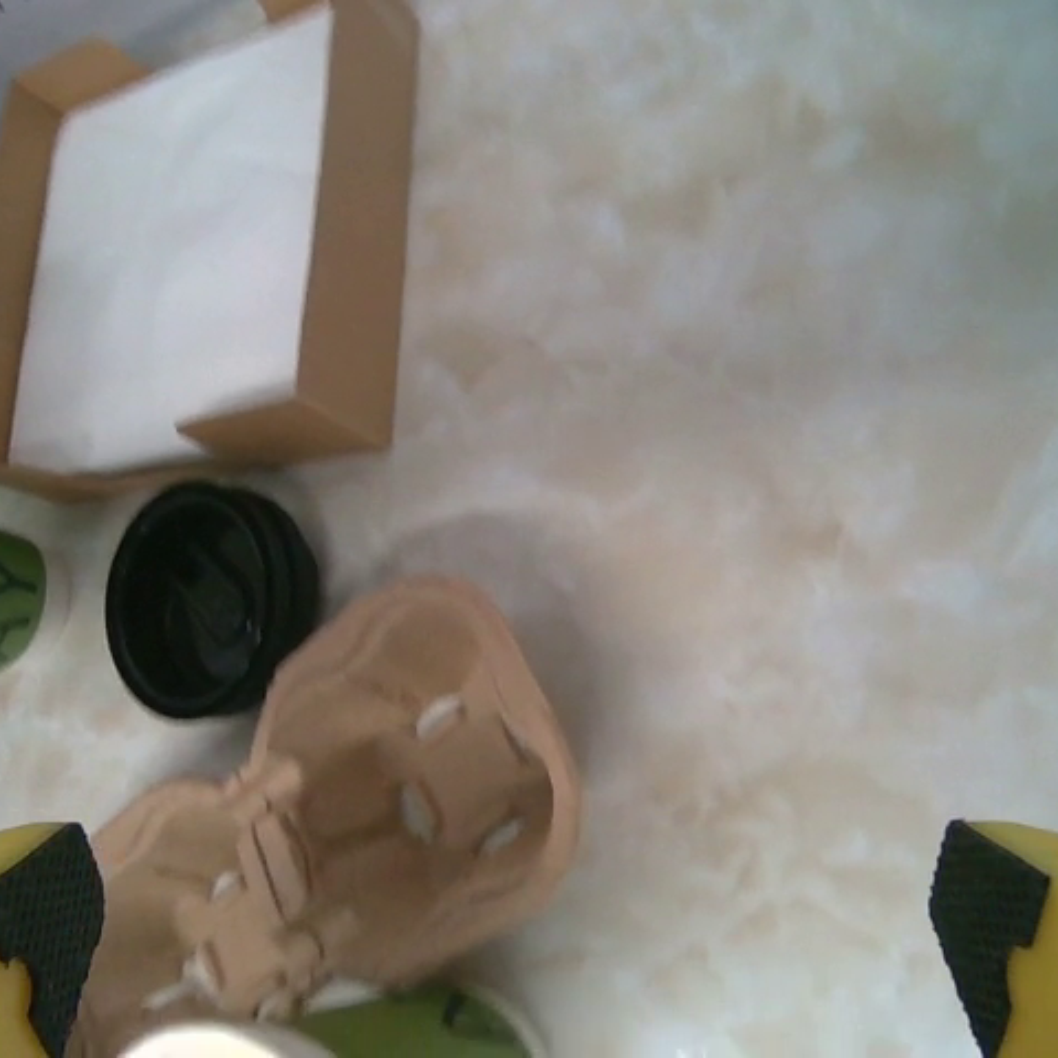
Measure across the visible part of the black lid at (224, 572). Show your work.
Real span ≈ 9.2 cm
Edges: (133, 694), (275, 504)
Span in pixels = √((275 − 133)² + (694 − 504)²) = 237 px
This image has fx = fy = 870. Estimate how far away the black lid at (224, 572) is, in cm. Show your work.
Distance = focal length × real span / span in pixels = 870 × 9.2 / 237 = 33.8 cm
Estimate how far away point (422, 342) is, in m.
0.345
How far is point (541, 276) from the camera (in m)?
0.326
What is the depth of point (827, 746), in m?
0.244
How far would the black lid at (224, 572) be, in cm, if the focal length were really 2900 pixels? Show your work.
Distance = focal length × real span / span in pixels = 2900 × 9.2 / 237 = 112.6 cm
